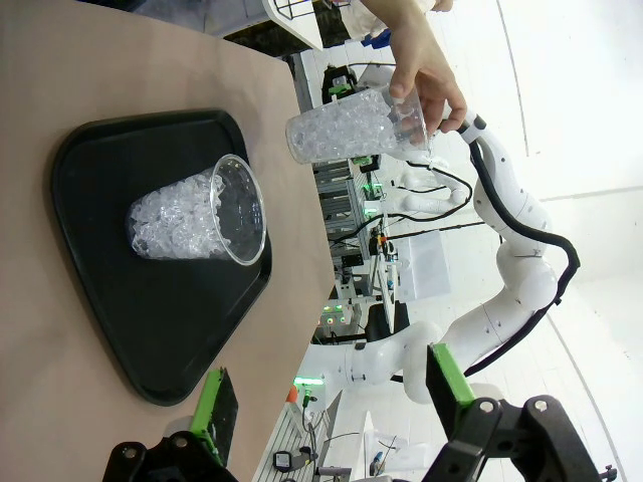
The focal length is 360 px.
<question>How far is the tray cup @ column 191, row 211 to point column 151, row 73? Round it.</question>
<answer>About 20 cm.</answer>
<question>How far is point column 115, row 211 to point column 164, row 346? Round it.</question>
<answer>About 14 cm.</answer>
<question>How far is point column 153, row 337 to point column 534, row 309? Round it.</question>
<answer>About 70 cm.</answer>
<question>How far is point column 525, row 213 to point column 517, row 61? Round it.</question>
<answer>About 376 cm.</answer>
